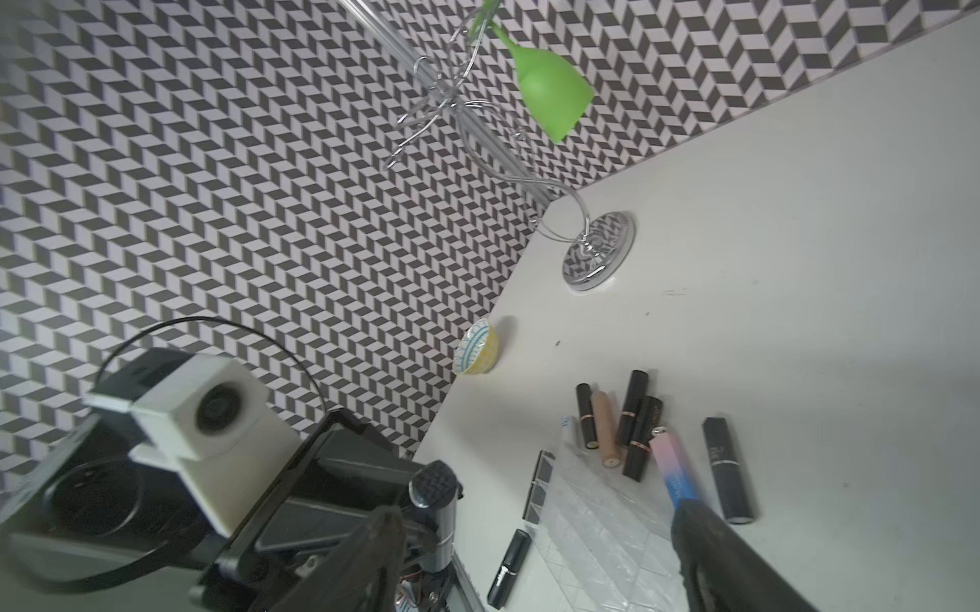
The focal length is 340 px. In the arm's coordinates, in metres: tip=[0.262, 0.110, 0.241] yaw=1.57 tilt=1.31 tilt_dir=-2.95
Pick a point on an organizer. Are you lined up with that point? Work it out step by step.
Organizer: at (599, 509)
Going straight down, the gripper lands: below the image
Gap right in the image: about -0.084 m
Gap up in the image: about 0.079 m
Image right, in the arm's axes = (cos(yaw), sin(yaw)) = (cos(1.57), sin(1.57)) = (0.001, 1.000)
Image up, in the arm's axes = (-sin(yaw), cos(yaw)) = (-1.000, 0.001)
Move = gap right * image right + gap up * image up = -0.084 * (0.001, 1.000) + 0.079 * (-1.000, 0.001) = (-0.079, -0.084) m
New position = tip + move = (0.262, 0.110) + (-0.079, -0.084) = (0.183, 0.026) m
Distance to move = sqrt((-0.079)^2 + (-0.084)^2) = 0.115 m
Lined up (within 0.02 m)? 0.115 >= 0.02, so no
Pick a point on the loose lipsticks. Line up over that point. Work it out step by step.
Loose lipsticks: at (631, 424)
Going straight down, the gripper lands: below the image
Gap right in the image: about -0.033 m
Gap up in the image: about 0.139 m
Image right, in the arm's axes = (cos(yaw), sin(yaw)) = (cos(1.57), sin(1.57)) = (0.001, 1.000)
Image up, in the arm's axes = (-sin(yaw), cos(yaw)) = (-1.000, 0.001)
Move = gap right * image right + gap up * image up = -0.033 * (0.001, 1.000) + 0.139 * (-1.000, 0.001) = (-0.139, -0.033) m
New position = tip + move = (0.262, 0.110) + (-0.139, -0.033) = (0.123, 0.077) m
Distance to move = sqrt((-0.139)^2 + (-0.033)^2) = 0.143 m
Lined up before the move (within 0.02 m)? 0.143 >= 0.02, so no
